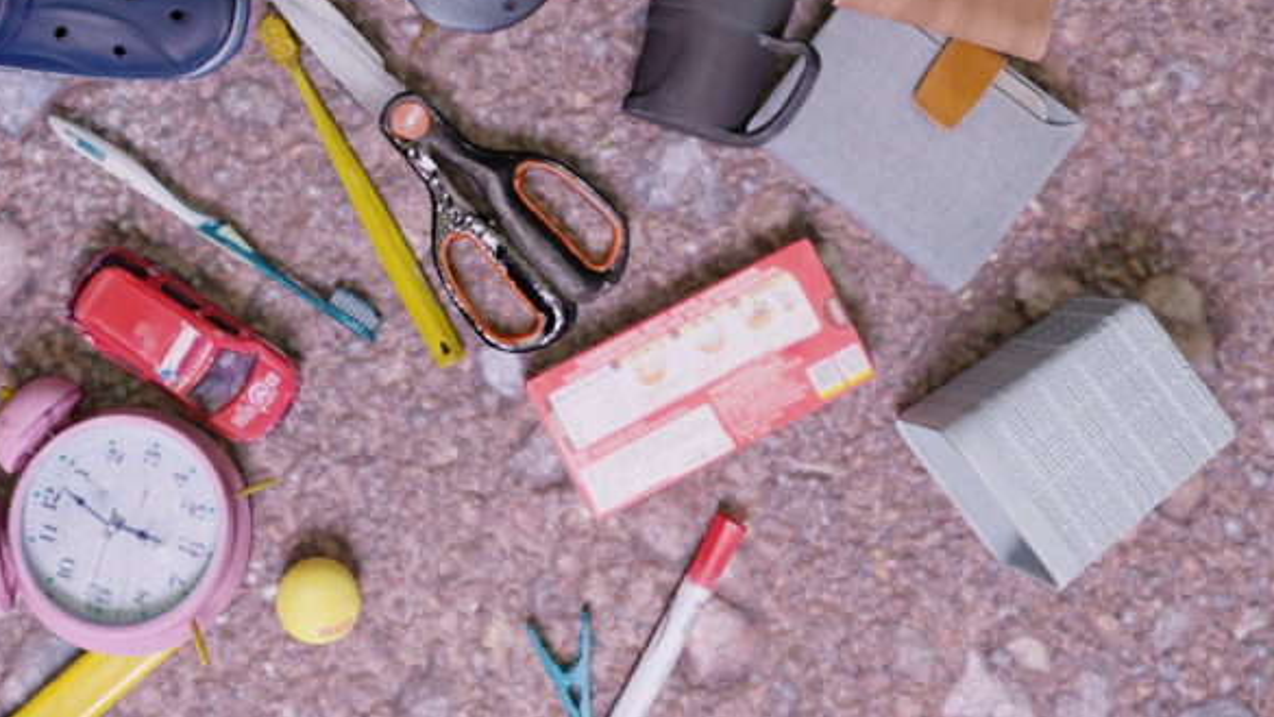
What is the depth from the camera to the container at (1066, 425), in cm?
92.4
